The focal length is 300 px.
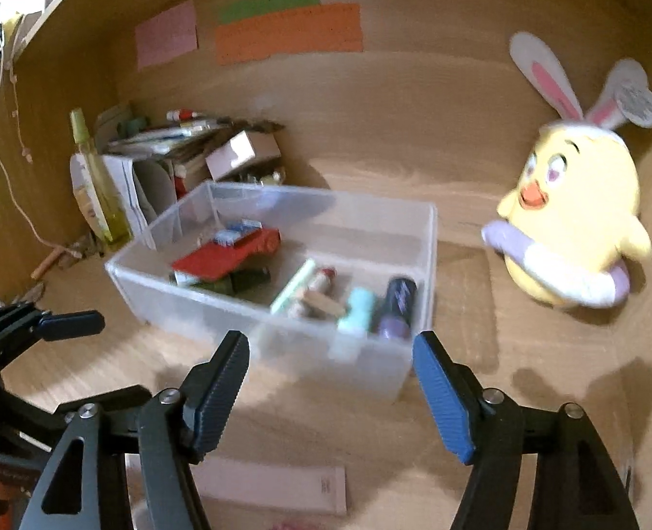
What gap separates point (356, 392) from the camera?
20.2cm

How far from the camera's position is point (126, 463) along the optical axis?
5.85 inches

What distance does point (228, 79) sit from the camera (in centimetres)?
34.3

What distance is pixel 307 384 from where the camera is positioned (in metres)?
0.210

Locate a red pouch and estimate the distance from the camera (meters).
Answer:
(222, 254), 0.261 meters

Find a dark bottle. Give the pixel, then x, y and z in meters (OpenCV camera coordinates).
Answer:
(399,298), at (0.059, 0.027, 0.234)

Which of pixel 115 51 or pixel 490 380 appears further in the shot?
pixel 115 51

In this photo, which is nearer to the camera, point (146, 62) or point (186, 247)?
point (186, 247)

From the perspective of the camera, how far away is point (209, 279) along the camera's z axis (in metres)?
0.224

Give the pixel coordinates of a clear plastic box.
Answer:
(286,332)

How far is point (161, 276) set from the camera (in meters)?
0.268

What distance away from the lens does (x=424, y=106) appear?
0.965 feet

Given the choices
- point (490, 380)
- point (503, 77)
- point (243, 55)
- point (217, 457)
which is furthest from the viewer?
point (243, 55)

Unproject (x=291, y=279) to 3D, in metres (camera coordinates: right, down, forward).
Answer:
(-0.034, 0.015, 0.298)

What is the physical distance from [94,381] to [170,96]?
42.5 centimetres

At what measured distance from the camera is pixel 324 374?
19.8 centimetres

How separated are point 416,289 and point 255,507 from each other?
0.686 ft

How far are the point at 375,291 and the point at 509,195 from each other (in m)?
0.209

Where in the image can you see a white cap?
[346,344]

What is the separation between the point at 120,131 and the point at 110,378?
0.409m

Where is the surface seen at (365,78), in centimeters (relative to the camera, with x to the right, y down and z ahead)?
(4.5, -21.7, 29.5)
